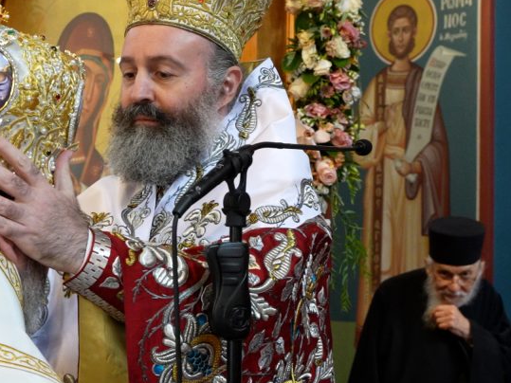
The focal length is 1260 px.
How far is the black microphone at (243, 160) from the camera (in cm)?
209.6
